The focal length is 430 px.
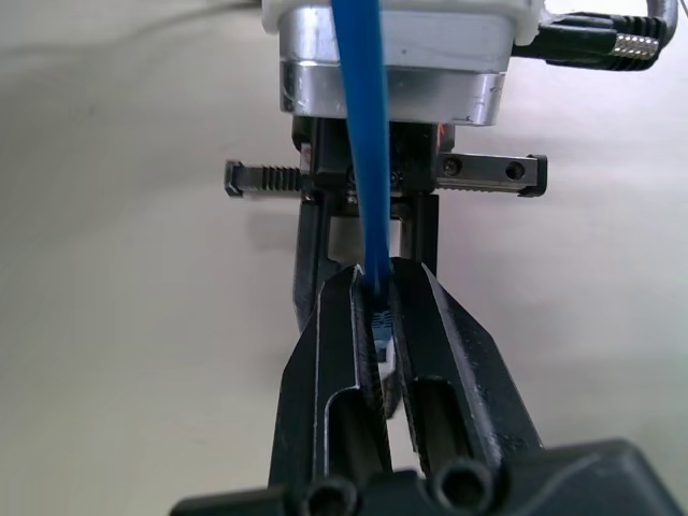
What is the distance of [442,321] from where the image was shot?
0.233 ft

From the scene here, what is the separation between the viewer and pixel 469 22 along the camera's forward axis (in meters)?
0.080

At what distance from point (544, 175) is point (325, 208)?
3.01 inches

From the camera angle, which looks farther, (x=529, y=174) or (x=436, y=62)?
(x=529, y=174)

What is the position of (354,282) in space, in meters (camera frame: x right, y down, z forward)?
(0.003, 0.005, 0.087)

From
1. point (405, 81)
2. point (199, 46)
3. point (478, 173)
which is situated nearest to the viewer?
point (405, 81)

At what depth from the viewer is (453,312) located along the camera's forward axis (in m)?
0.073

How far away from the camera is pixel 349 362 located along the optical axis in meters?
0.068

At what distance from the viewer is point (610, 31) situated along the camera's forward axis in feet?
0.336

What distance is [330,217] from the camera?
0.466 ft

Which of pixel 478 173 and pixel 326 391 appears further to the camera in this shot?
pixel 478 173

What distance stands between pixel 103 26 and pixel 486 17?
22.9 cm

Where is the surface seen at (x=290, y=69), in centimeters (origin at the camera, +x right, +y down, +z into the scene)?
(-1.0, -3.8, 8.6)

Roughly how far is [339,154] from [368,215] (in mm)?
59

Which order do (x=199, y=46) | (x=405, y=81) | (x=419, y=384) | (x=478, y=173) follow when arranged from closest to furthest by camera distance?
(x=419, y=384)
(x=405, y=81)
(x=478, y=173)
(x=199, y=46)

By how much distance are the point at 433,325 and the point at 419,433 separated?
1.7cm

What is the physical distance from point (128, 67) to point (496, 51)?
207 mm

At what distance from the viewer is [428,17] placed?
0.080m

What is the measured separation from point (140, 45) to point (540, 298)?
0.774 feet

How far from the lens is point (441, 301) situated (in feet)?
0.248

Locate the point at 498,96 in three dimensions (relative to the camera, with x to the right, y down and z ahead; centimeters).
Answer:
(3.4, -3.4, 8.9)

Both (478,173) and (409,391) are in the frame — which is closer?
(409,391)

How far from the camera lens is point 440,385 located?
6.2 centimetres
